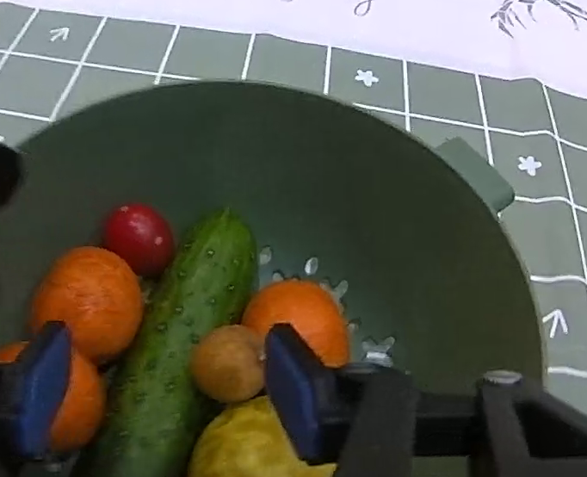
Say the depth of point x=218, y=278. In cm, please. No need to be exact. Depth: 24 cm.
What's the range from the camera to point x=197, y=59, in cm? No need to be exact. Close to 37 cm.
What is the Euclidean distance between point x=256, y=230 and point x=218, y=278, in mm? About 41 mm.
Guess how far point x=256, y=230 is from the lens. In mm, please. 278 mm, roughly.
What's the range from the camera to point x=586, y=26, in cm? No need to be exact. About 44 cm from the camera.
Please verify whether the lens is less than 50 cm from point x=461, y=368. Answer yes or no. Yes
